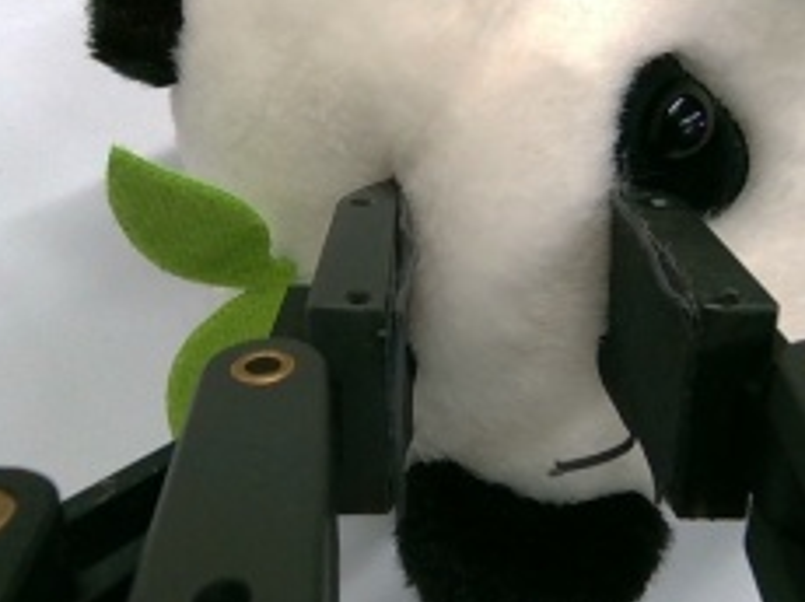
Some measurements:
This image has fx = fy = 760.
If the panda were picked up and set down at the green felt leaf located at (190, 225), which way would it have moved across the image: left or right?
1: left
2: right
1: left
Picture-wise, does getting the green felt leaf to the panda require moving it down or up?
1: down
2: up
2: up
